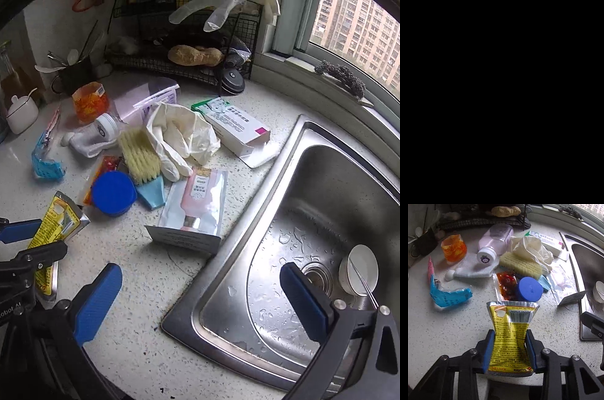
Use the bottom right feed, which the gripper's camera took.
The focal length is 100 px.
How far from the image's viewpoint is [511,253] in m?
0.192

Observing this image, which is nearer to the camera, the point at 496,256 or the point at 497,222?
the point at 496,256

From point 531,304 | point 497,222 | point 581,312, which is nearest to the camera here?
point 531,304

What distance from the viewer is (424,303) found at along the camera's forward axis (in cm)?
17.8

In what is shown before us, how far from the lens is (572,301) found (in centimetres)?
17.0

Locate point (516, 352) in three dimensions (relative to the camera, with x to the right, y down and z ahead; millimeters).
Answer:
(11, 55, 99)

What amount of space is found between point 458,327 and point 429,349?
0.082m

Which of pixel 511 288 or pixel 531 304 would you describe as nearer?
pixel 531 304

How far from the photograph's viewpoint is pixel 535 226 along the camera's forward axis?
306 millimetres

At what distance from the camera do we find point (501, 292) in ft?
0.583

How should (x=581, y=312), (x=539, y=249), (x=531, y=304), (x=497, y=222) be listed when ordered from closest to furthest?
1. (x=531, y=304)
2. (x=581, y=312)
3. (x=539, y=249)
4. (x=497, y=222)

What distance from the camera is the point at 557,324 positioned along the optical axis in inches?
6.08

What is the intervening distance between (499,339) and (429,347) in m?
0.149

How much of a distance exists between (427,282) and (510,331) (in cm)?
24.3

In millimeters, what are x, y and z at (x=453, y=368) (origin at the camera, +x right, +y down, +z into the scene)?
(-42, 52, 60)

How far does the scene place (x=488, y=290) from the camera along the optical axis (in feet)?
0.603

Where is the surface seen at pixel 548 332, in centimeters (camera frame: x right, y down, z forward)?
(6.9, 5.0, 14.9)

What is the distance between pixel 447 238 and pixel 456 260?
0.072 m

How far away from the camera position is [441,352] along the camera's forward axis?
0.136 m

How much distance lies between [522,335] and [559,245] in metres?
0.254

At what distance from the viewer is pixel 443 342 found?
0.144 metres

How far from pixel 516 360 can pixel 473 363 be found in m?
0.051
